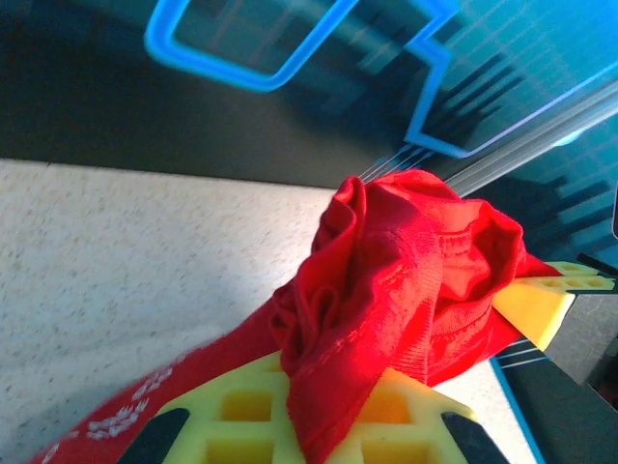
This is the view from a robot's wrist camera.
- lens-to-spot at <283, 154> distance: 45.9 cm
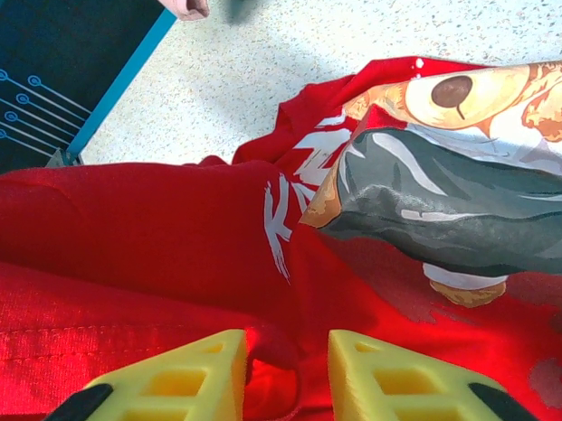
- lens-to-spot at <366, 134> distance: 16.4 cm
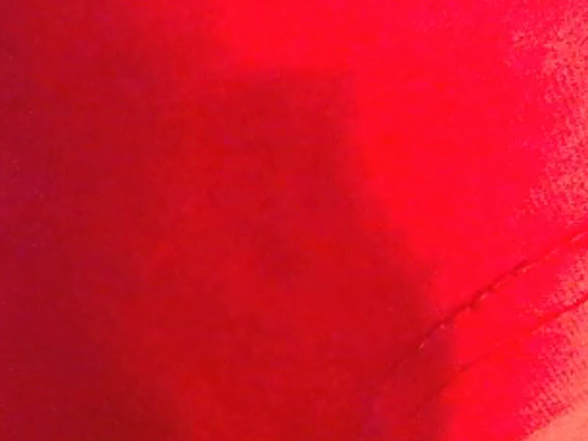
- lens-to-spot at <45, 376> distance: 7.7 cm
